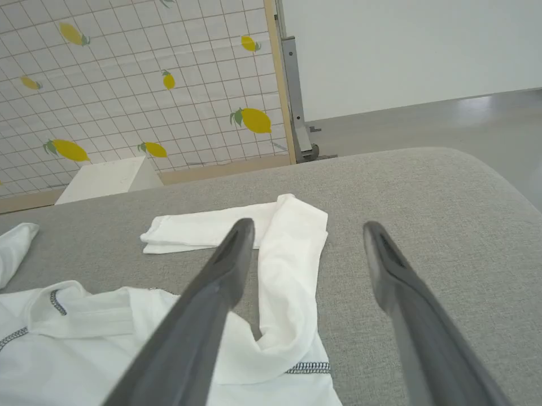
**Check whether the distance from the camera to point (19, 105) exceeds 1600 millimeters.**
No.

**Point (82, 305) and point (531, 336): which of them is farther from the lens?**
Of point (82, 305) and point (531, 336), the one farther from the camera is point (82, 305).

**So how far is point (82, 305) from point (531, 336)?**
Measured point to point, point (82, 305) and point (531, 336) are 389 millimeters apart.

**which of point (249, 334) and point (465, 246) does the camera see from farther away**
Seen from the camera, of point (249, 334) and point (465, 246) the further one is point (465, 246).

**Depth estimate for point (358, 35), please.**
The range from the camera to point (358, 35) is 838 millimeters.

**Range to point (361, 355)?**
Looking through the camera, point (361, 355) is about 210 millimeters away.

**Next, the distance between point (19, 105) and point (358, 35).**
The vector from point (19, 105) to point (358, 35) has a length of 999 millimeters.

